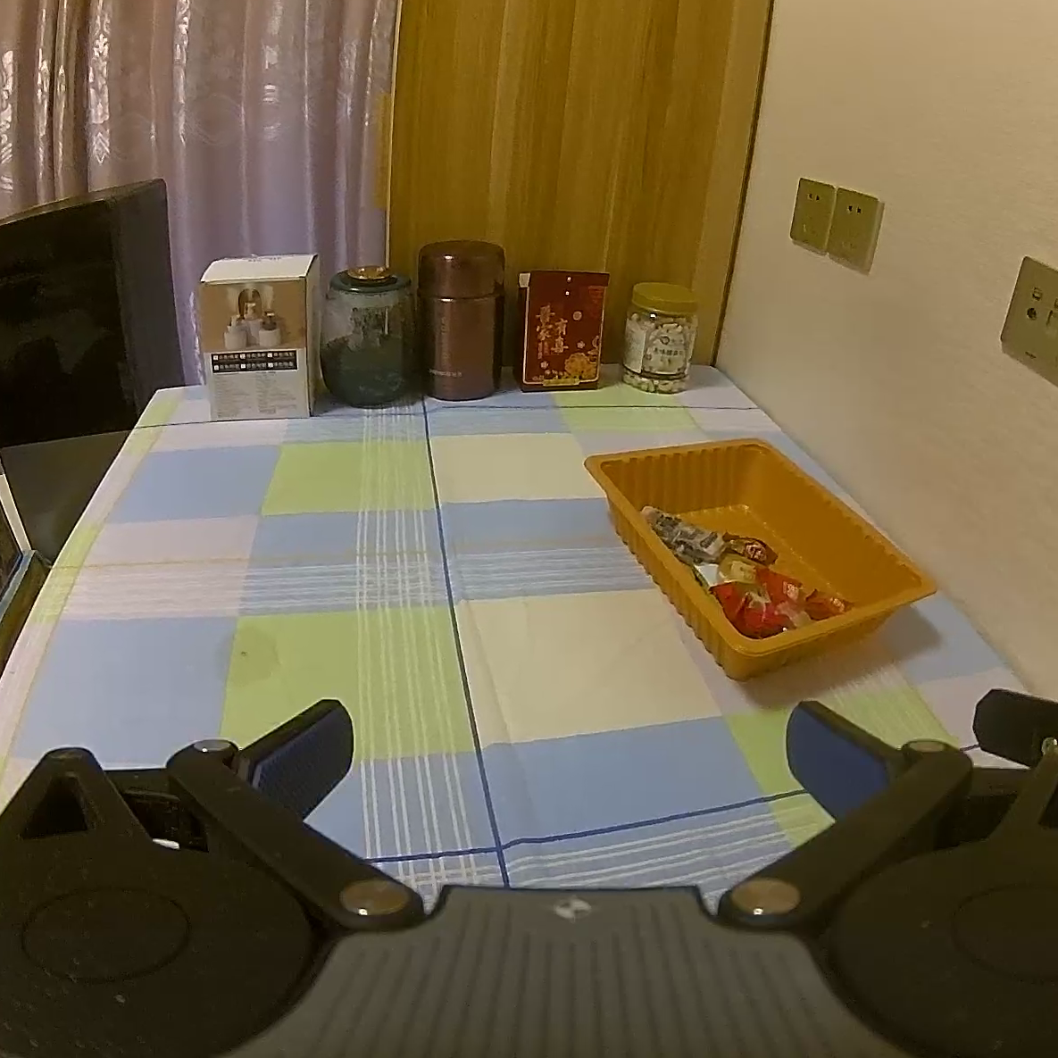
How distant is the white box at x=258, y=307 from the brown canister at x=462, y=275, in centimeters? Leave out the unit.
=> 24.9
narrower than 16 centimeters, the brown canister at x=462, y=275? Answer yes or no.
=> yes
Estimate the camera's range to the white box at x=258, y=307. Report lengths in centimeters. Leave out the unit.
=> 67.9
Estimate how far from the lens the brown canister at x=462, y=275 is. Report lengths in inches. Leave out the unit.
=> 30.0
